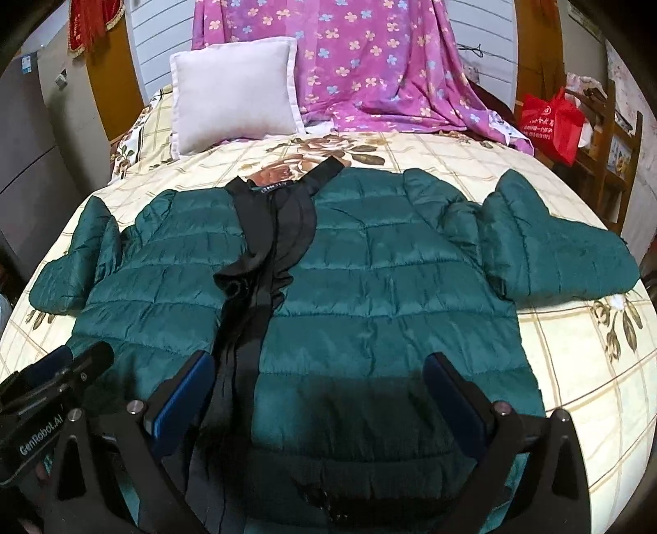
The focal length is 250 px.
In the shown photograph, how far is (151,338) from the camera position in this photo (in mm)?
170

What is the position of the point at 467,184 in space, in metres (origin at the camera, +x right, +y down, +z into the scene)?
(0.250, -0.160, 0.341)

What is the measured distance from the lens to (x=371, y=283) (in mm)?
198

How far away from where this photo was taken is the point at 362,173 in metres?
0.30

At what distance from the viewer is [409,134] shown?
20.84 inches

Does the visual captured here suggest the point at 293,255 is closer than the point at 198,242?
Yes

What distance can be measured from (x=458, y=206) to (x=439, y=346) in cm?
15.8

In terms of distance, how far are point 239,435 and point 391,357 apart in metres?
0.10

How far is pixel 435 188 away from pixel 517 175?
0.374 ft

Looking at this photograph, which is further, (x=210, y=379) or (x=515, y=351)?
(x=515, y=351)

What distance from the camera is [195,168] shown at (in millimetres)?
498

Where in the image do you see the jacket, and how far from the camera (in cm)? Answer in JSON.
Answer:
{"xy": [368, 288], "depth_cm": 19.6}

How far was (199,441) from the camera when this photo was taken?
11.5cm

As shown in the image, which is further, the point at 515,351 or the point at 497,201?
the point at 497,201

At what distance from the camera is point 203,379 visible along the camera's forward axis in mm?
95

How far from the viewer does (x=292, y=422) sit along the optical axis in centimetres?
12.5

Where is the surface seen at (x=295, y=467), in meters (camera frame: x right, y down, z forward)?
(-0.012, 0.100, 0.107)

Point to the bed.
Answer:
(575,369)

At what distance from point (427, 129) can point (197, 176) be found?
27.74 inches
